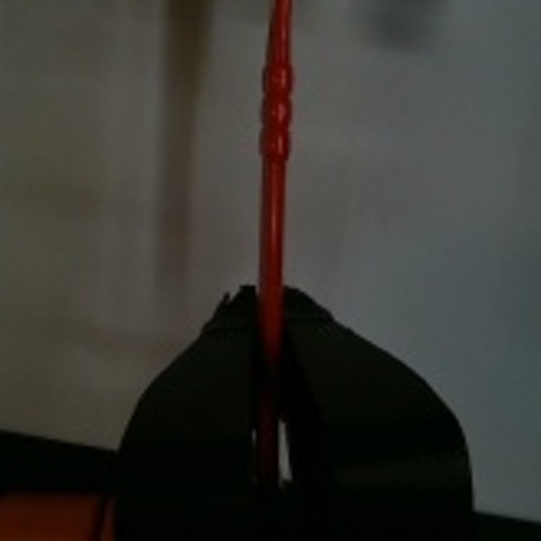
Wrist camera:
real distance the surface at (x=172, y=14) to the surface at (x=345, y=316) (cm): 10.7
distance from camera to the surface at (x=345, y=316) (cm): 20.3
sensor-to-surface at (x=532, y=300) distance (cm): 20.4
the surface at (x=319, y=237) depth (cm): 19.7
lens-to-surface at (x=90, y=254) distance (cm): 19.5
